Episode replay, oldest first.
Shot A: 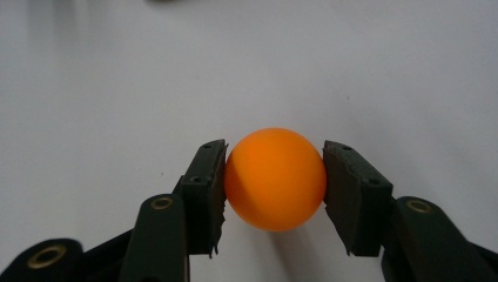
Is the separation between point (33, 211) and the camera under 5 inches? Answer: no
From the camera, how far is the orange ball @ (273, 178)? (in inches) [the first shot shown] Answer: 3.0
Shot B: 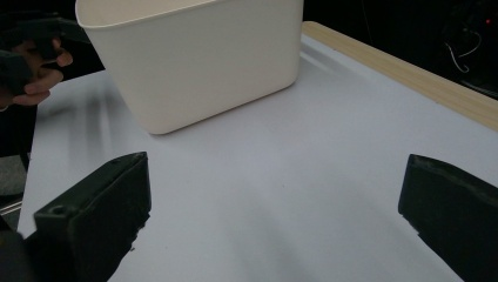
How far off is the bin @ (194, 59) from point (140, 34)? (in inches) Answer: 2.4
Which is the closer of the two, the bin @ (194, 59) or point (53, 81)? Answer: bin @ (194, 59)
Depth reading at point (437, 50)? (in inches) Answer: 48.1
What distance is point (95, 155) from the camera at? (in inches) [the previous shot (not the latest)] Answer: 6.5
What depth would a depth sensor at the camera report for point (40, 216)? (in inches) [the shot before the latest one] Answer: 6.0
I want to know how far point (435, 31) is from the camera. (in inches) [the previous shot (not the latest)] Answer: 6.9
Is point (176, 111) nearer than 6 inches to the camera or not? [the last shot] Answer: no
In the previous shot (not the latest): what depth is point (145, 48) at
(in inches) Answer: 7.9
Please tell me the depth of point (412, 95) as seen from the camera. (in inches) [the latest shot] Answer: 13.3
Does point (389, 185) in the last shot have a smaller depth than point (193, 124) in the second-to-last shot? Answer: no
